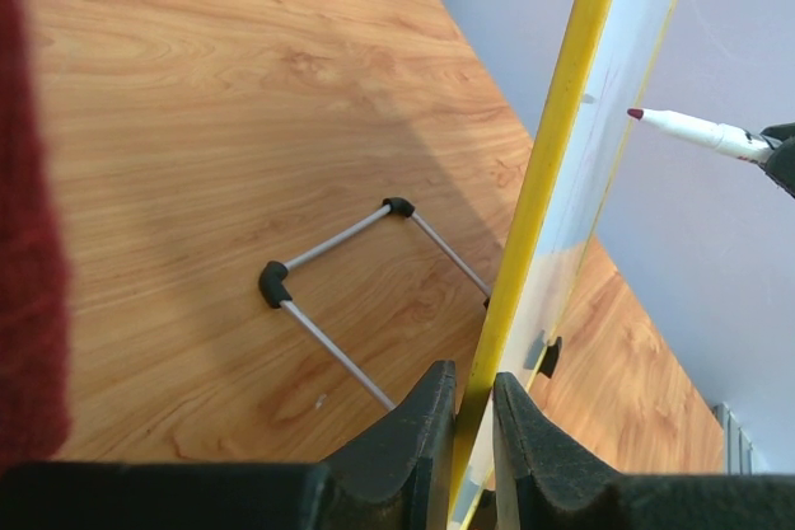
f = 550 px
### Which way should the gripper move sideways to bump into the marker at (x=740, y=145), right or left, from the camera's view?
right

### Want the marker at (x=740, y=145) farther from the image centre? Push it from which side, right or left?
left

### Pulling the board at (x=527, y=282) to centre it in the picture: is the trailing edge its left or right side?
right

